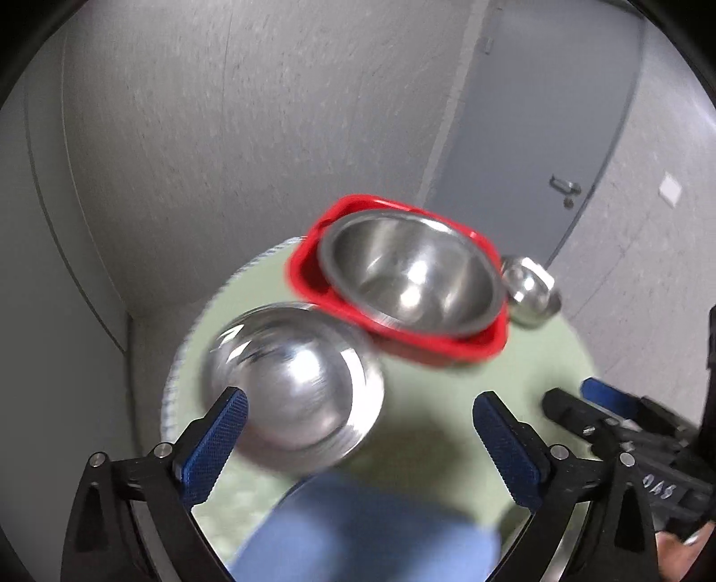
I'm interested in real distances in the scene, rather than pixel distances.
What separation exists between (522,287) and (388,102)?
120.9 cm

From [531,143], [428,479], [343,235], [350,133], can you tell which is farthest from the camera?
[350,133]

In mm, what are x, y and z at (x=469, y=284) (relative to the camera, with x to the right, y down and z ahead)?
(147, -26, 343)

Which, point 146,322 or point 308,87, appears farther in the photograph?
point 146,322

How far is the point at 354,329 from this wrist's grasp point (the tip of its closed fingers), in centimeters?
14.7

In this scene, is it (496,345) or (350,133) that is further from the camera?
(350,133)

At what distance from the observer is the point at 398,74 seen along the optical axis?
3.273ft

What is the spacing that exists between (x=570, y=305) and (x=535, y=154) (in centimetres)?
65.2

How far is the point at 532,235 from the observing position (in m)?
1.02

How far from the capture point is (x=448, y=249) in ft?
1.17

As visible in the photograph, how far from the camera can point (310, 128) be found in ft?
3.42

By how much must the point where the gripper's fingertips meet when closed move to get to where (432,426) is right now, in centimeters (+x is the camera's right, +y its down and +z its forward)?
(7.8, 9.4, 13.3)

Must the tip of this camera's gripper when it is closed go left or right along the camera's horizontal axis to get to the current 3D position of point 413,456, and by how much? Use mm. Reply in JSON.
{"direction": "right", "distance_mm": 56}

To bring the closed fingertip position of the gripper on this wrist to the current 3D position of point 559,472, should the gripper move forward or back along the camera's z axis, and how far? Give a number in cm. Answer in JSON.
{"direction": "back", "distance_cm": 8.0}

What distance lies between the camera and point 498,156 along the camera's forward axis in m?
1.02

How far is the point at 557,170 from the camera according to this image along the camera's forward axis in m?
0.79

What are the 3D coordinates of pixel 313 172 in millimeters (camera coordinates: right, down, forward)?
(-213, -636, 1232)

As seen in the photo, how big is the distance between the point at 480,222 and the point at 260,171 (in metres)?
1.08

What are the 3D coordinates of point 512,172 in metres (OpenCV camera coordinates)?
(0.686, -0.584, 0.994)

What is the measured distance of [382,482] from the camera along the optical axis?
0.724 ft

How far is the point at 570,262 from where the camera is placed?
0.88 meters

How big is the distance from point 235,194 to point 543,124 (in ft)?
4.42

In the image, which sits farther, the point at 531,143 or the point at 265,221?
the point at 265,221

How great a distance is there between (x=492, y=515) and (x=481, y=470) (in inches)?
2.15

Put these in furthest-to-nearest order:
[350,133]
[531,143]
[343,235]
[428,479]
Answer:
[350,133]
[531,143]
[343,235]
[428,479]

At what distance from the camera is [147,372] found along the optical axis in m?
1.06

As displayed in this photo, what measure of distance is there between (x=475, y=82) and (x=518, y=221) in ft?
2.37
